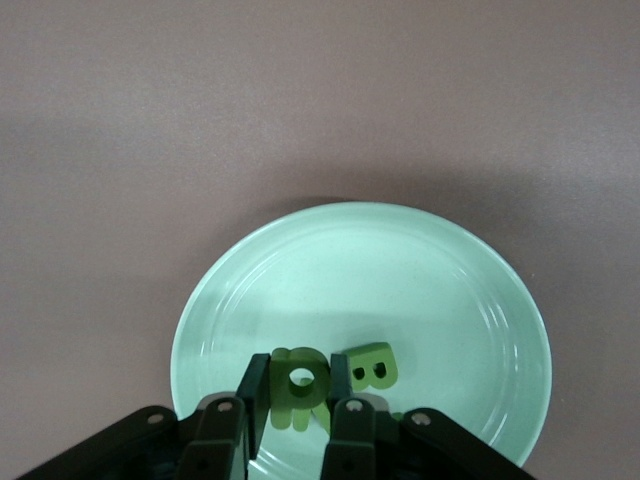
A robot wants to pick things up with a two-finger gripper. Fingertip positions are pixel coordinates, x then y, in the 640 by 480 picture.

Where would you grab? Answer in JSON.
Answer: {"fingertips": [[376, 247], [386, 177]]}

